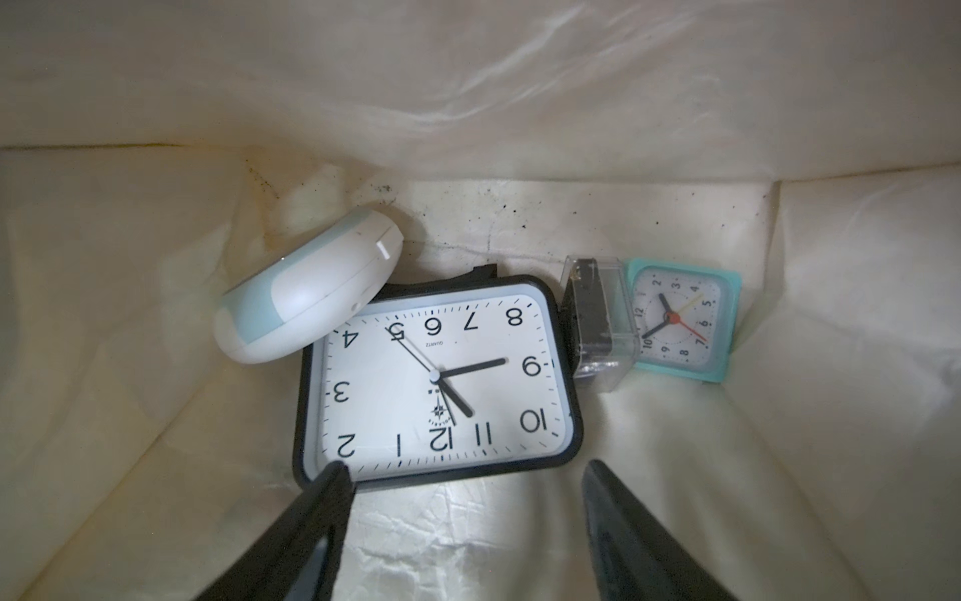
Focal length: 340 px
Do you know how far the fingertips are from the white clock located at (438, 389), in centimeters? Leave out the unit.
9.3
The teal clock located at (682, 297) — depth, in centimeters? Leave out the unit.
20.5
How far laterally do the gripper fingers have to travel to be aligned with the teal clock located at (682, 297), in centimeters? Leave out the unit. Positive means right.
12.8
